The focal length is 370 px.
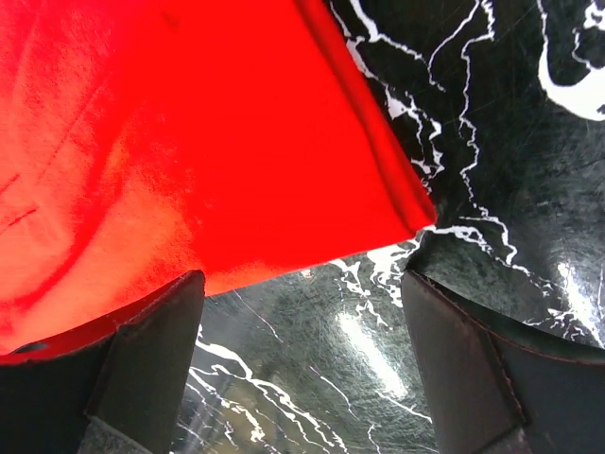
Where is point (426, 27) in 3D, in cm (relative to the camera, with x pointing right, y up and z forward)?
(3.2, 5.4, 9.8)

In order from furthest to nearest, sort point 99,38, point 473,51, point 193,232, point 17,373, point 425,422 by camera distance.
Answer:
point 425,422, point 193,232, point 99,38, point 473,51, point 17,373

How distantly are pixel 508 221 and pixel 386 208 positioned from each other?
41 mm

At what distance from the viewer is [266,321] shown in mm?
197

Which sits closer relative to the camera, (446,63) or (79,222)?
(446,63)

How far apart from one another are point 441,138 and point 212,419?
0.285 meters

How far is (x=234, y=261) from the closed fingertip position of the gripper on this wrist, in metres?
0.035

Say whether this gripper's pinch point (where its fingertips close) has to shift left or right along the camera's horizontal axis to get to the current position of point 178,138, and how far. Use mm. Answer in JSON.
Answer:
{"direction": "left", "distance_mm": 47}

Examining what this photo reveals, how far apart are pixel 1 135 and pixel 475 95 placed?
19.8cm

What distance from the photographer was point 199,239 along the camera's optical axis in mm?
166

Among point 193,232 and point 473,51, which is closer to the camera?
point 473,51

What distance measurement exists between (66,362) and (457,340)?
3.46 inches

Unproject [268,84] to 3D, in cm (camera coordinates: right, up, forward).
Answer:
(-1.2, 4.6, 11.7)

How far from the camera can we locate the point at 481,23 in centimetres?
9.4

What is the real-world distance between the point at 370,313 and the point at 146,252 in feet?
0.367

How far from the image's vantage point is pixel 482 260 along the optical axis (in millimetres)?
135

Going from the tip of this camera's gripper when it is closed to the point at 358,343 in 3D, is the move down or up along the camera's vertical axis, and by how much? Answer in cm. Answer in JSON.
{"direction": "down", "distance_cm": 3.7}

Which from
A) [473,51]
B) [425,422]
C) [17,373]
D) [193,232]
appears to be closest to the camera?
[17,373]

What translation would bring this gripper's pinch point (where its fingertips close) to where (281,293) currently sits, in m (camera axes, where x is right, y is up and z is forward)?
(-0.010, -0.011, 0.031)

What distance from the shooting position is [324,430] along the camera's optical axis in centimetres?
25.1

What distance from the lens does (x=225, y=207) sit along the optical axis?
15.1 centimetres

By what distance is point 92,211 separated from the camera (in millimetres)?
178

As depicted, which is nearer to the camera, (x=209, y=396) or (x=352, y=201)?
(x=352, y=201)

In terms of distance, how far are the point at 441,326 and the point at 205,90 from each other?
107 mm

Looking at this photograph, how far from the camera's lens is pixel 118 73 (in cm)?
13.2

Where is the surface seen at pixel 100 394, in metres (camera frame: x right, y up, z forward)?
(-0.042, -0.034, 0.075)

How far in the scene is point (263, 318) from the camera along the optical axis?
19.6 cm
